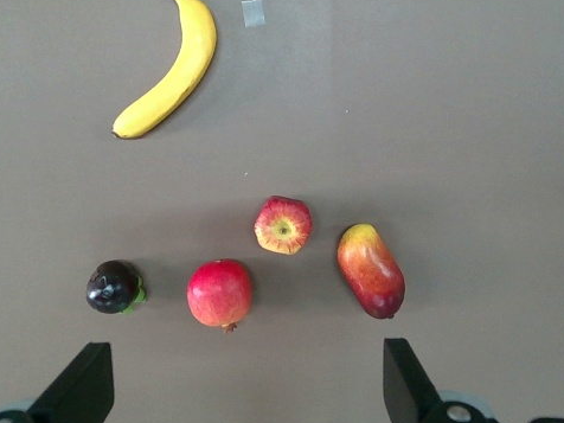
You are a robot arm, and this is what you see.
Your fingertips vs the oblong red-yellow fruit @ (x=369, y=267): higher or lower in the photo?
lower

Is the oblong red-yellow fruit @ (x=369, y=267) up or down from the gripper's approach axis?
down

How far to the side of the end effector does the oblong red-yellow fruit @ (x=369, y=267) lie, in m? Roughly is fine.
right: 0.11 m

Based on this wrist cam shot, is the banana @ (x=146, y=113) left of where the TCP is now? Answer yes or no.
yes

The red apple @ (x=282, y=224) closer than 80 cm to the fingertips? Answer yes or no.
yes

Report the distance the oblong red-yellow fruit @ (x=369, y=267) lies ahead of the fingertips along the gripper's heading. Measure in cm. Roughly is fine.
36 cm

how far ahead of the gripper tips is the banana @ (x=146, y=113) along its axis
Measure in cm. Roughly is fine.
37 cm

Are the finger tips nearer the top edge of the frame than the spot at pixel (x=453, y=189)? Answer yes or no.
no

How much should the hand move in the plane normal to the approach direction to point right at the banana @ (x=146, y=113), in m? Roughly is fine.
left: 0.14 m, then up: 0.10 m

